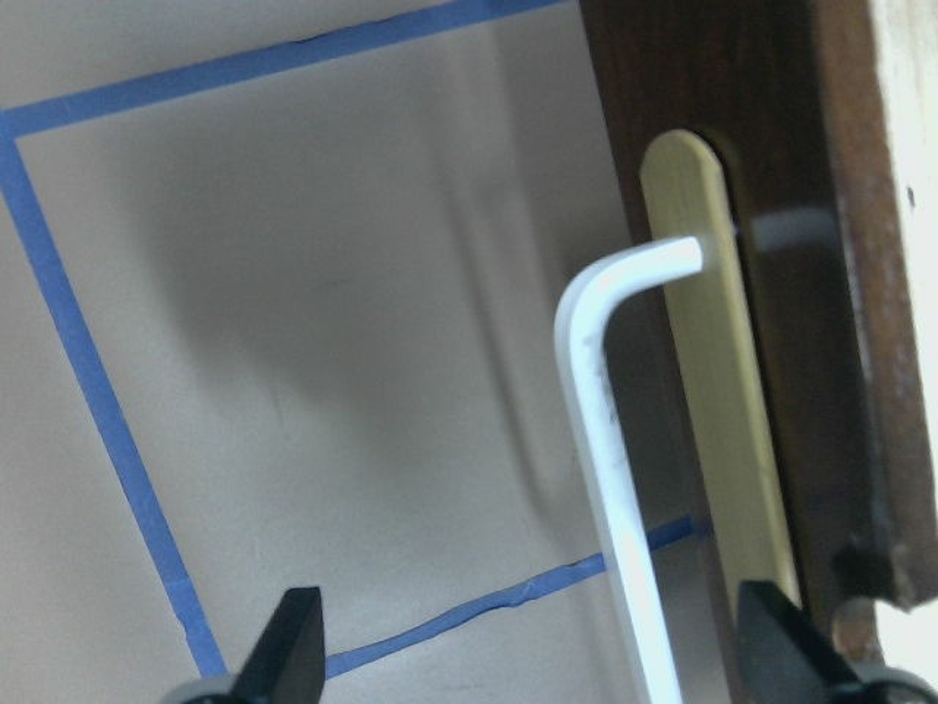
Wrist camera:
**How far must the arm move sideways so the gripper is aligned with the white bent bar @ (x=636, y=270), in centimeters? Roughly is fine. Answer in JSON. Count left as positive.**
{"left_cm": -2}

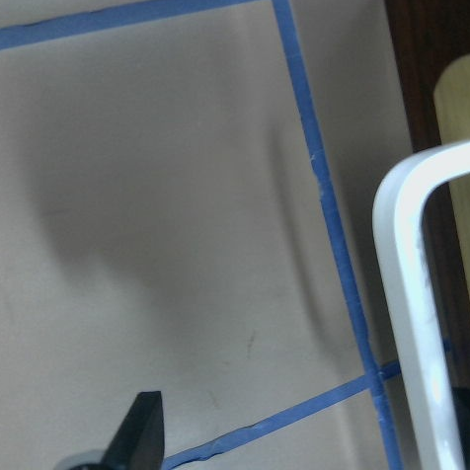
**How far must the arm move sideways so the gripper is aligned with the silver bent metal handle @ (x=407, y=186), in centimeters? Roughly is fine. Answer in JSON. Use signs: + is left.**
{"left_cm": -4}

